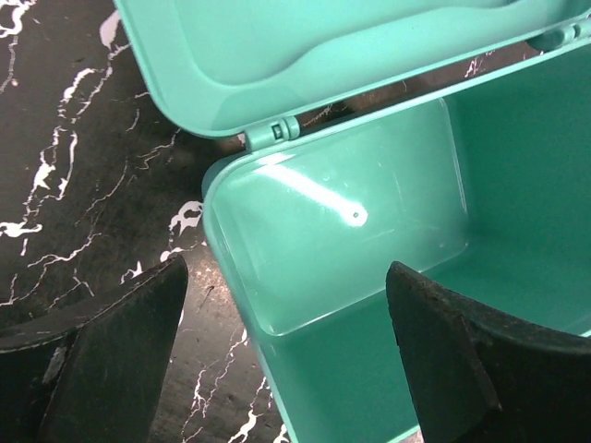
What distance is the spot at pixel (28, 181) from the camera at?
8.8 inches.
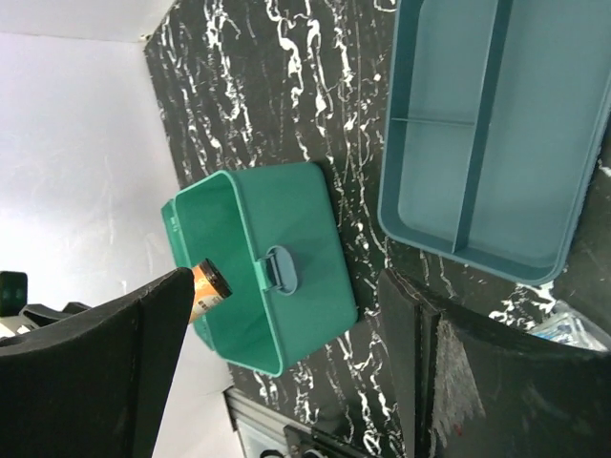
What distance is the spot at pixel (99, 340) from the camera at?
3.0 inches.
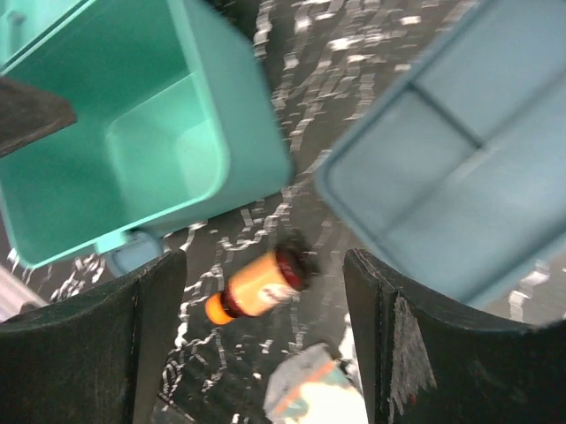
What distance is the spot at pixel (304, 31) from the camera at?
11.9 inches.
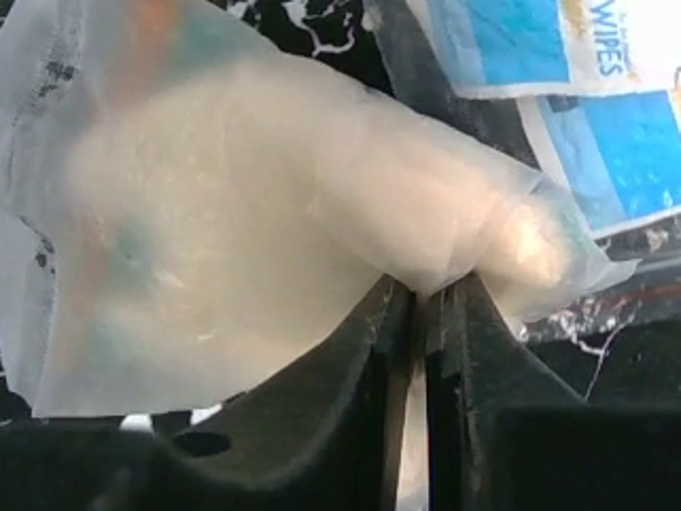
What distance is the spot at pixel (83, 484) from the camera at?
1.4 inches.
